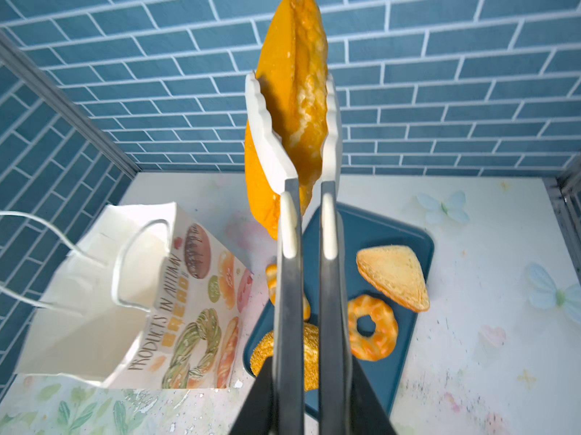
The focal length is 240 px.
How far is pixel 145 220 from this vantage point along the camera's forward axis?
14.85 inches

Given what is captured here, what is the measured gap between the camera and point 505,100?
429 millimetres

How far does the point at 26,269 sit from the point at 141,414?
45.0cm

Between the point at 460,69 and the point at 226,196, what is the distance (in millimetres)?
580

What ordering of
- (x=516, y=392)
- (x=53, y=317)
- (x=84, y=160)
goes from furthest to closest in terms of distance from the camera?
(x=84, y=160)
(x=516, y=392)
(x=53, y=317)

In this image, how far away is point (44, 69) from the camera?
61.7cm

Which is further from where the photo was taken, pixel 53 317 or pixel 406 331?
pixel 406 331

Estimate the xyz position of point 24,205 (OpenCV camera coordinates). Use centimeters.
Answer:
(-62.4, -2.5, 62.7)

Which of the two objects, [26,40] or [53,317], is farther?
[26,40]

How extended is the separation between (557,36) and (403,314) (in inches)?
18.49

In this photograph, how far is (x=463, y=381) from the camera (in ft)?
1.229

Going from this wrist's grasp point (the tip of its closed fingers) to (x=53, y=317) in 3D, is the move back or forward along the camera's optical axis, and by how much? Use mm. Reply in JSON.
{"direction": "forward", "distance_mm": 225}

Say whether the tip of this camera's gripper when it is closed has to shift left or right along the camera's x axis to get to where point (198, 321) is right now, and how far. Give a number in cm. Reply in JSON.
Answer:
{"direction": "left", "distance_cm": 13.2}

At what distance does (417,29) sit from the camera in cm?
37.8

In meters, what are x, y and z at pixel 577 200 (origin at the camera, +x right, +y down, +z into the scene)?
(0.643, -0.037, 0.505)

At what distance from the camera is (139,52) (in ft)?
1.705

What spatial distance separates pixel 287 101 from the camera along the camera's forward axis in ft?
0.407

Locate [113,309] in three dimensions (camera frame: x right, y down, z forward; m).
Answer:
(-0.264, 0.131, 0.382)

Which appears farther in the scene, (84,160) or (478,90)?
(84,160)

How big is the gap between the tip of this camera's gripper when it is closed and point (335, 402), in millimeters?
34

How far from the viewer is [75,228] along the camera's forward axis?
0.725m

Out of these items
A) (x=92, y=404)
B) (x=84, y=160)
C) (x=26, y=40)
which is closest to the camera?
(x=92, y=404)

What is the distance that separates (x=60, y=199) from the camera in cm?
69.4

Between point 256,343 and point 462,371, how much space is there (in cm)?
36.7

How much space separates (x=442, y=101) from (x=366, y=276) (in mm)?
345

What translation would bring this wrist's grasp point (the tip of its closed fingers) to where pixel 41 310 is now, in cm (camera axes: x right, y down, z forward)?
(-30.0, 5.0, 21.7)

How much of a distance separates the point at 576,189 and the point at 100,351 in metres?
0.939
